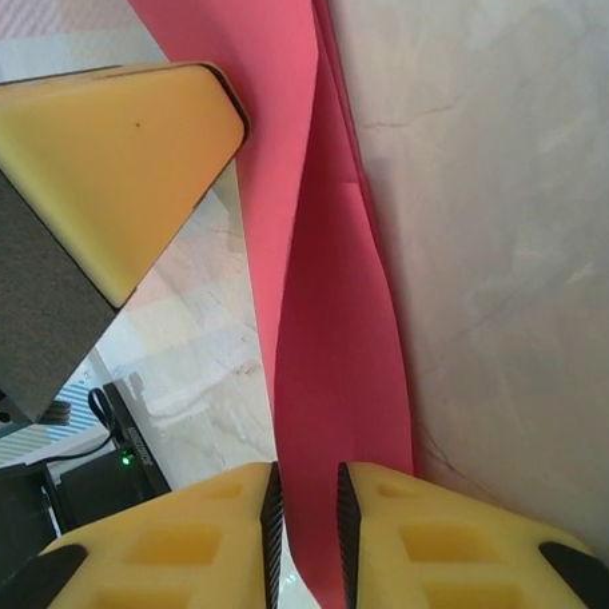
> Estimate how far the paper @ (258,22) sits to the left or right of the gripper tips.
Left 0.8 centimetres
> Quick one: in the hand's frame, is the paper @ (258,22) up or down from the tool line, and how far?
Up 7.4 centimetres
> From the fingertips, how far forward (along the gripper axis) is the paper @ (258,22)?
Roughly 2.6 centimetres
